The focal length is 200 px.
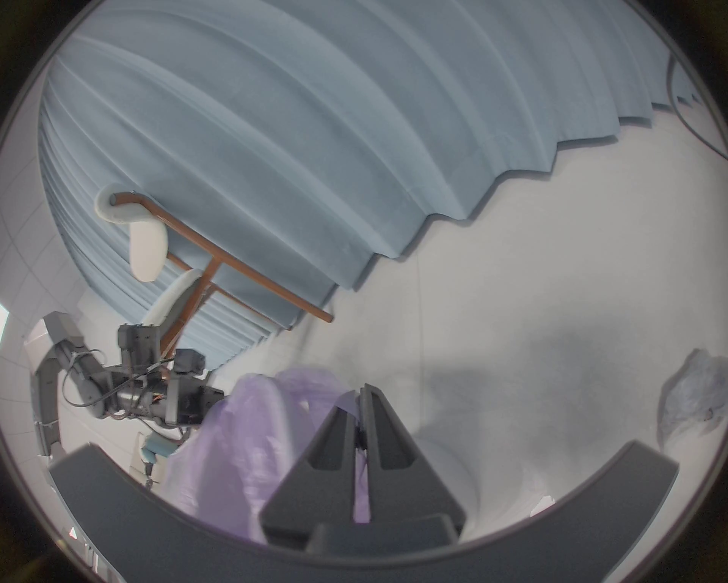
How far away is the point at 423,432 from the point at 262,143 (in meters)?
0.552

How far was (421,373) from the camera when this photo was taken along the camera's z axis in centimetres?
29.2

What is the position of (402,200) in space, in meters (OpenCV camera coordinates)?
(0.090, -0.212, 0.421)

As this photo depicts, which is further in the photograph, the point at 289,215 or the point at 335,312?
the point at 335,312

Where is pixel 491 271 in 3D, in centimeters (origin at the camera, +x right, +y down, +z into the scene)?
(21.4, -3.4, 28.8)

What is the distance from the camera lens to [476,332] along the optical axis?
25.9cm

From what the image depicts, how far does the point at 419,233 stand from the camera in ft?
1.649

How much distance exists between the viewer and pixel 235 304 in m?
0.781

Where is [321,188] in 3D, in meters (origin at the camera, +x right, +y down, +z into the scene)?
(-0.082, -0.207, 0.356)

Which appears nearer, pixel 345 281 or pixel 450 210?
pixel 450 210

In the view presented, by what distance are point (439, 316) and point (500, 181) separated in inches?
14.26

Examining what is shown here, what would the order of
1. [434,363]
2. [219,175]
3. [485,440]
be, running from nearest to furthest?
[485,440] < [434,363] < [219,175]

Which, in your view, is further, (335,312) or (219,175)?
(335,312)

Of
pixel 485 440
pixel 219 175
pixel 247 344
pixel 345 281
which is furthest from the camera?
pixel 247 344

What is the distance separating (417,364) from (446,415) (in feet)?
0.312

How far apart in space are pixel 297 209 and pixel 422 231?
0.330 metres

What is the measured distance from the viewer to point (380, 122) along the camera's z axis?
0.275m

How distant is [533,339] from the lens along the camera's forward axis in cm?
19.1

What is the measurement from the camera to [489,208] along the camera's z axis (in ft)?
1.169

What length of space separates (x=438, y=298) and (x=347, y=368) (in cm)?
25.6

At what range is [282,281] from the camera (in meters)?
0.637

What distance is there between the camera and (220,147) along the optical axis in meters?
0.331

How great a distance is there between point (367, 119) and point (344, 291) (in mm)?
486
